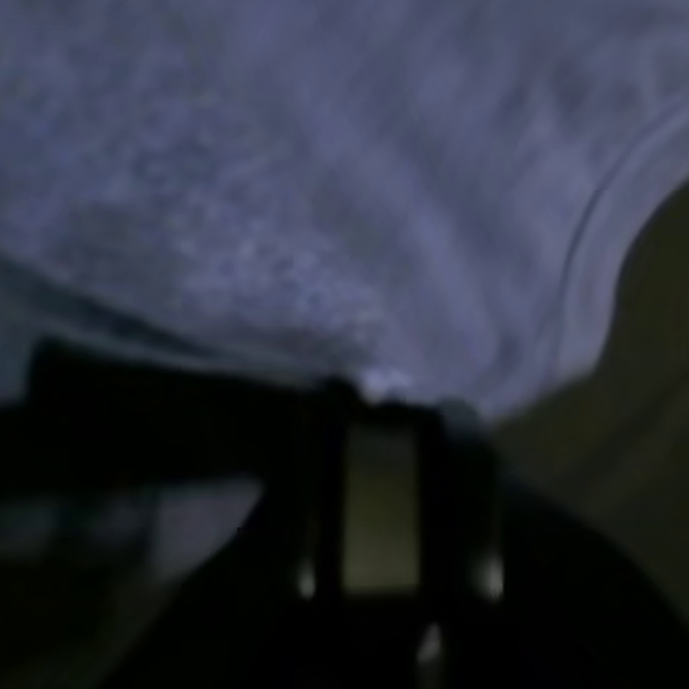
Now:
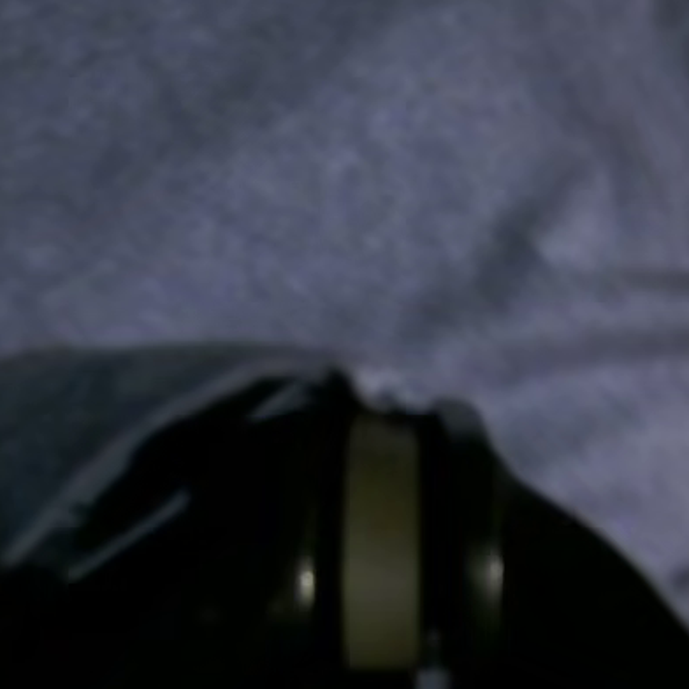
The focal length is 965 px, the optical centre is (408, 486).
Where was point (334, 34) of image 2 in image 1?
out of view
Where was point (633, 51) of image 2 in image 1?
out of view
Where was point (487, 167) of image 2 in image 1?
out of view
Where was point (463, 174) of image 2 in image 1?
out of view
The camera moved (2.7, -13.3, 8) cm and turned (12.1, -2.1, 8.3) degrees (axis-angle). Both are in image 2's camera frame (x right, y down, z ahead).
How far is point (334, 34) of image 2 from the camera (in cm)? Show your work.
In image 1: out of view, so can't triangulate
Estimated depth ≈ 20.7 cm
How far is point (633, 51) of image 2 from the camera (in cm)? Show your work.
In image 1: out of view, so can't triangulate
Estimated depth ≈ 28.1 cm
